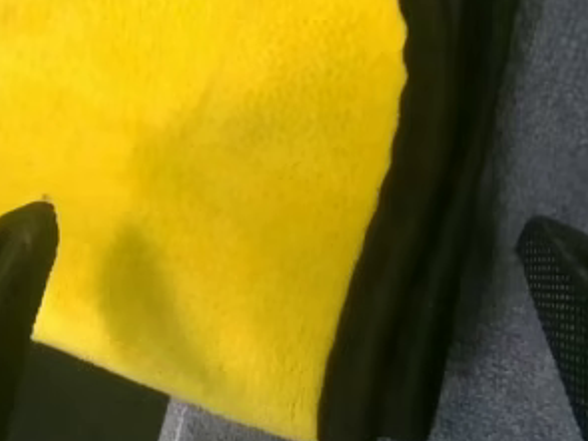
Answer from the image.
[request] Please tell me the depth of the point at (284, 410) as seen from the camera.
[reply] roughly 13.9 centimetres
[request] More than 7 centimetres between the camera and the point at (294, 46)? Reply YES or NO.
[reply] YES
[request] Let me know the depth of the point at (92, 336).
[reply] roughly 15.2 centimetres
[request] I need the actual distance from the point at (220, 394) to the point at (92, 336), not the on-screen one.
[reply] roughly 3.5 centimetres
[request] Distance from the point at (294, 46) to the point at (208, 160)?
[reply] roughly 3.1 centimetres
